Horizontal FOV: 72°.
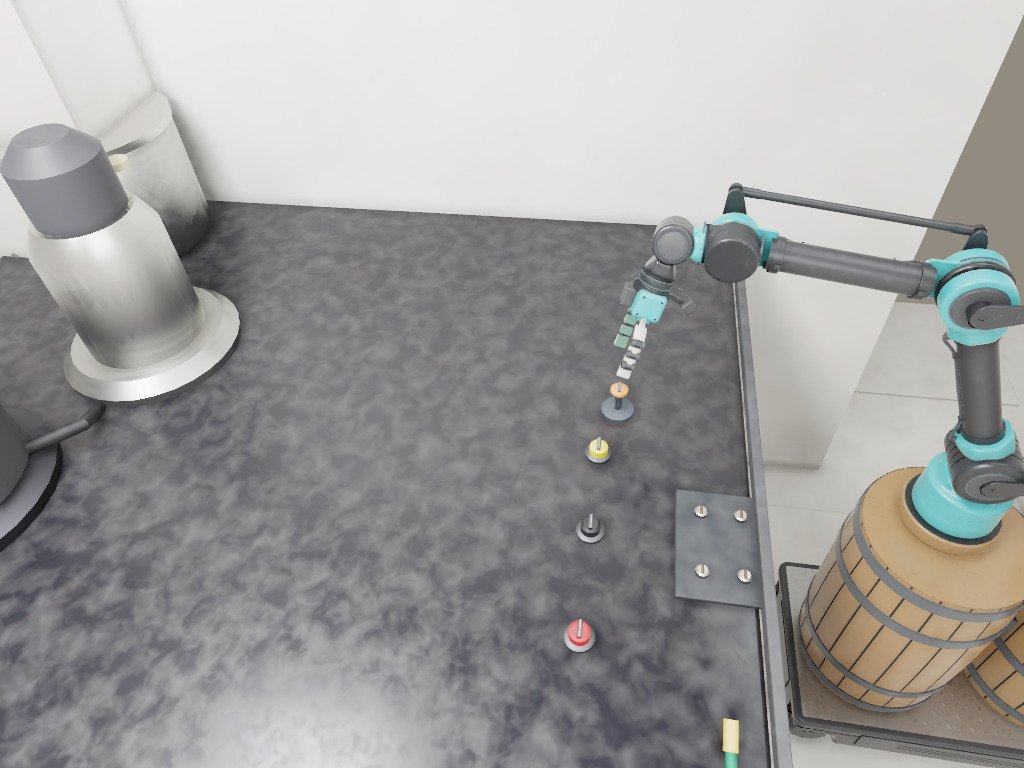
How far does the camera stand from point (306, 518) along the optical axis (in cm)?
131.4

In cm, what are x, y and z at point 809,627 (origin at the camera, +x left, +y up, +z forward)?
(-78.6, -64.3, 184.6)

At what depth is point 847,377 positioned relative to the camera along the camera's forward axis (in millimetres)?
2213

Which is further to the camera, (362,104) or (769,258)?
(362,104)

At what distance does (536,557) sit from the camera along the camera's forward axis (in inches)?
48.67

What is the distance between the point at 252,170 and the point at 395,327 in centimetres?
75.7

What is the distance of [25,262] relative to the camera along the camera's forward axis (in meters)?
1.941

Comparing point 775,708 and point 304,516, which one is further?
point 304,516

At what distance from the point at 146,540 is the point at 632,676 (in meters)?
0.906

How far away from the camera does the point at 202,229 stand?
196.3 cm

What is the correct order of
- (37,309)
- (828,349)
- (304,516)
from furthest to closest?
(828,349)
(37,309)
(304,516)

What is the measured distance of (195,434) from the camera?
147.3cm

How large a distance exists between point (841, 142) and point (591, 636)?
131.8 centimetres

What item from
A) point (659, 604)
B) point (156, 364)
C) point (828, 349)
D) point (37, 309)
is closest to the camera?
point (659, 604)

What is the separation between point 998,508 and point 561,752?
3.370 ft

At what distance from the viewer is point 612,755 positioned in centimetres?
100.9

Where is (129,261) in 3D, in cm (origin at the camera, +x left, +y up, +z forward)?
(76.5, 24.5, 139.7)

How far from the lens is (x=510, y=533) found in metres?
1.273

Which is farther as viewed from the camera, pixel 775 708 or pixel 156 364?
pixel 156 364

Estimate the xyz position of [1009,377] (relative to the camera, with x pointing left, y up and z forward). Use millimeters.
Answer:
(-2012, 26, 2826)

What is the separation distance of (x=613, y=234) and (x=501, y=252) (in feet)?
1.026

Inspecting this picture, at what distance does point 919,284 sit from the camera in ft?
3.744

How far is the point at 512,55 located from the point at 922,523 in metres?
1.405
